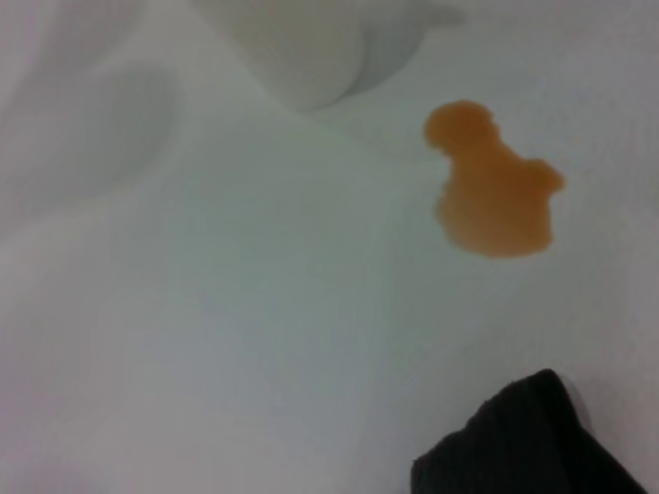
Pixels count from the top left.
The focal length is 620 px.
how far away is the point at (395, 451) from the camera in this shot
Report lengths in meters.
0.219 meters.
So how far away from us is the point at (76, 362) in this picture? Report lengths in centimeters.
About 27.7 centimeters from the camera.
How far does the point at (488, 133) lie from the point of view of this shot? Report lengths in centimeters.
I'd estimate 26.0 centimeters.
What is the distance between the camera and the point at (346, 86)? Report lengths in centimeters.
The point at (346, 86) sits about 29.0 centimeters away.
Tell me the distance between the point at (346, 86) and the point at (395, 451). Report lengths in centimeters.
They're about 16.3 centimeters apart.
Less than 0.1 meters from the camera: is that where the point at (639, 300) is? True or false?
false
